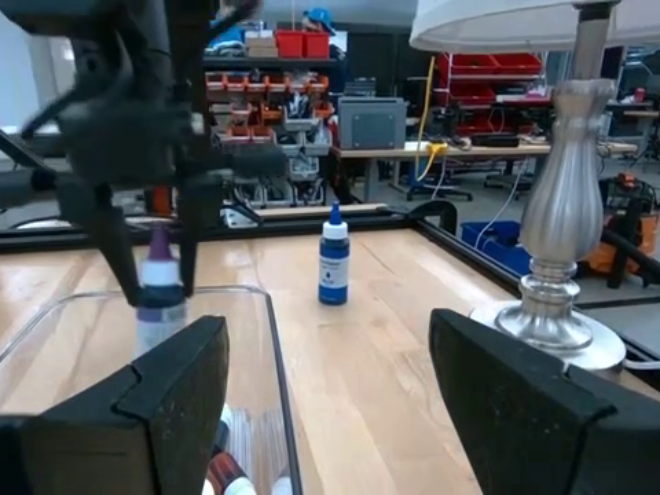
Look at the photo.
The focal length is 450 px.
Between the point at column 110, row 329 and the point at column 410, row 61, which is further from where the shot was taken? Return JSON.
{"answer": "point at column 410, row 61"}
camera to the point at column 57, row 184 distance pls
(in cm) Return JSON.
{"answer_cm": 23.1}
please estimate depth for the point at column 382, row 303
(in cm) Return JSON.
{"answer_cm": 50.9}
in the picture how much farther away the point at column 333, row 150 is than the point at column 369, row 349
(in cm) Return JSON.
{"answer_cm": 180.6}
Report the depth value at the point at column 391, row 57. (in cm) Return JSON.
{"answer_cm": 376.1}
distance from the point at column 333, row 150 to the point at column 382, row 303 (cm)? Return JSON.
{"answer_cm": 180.1}
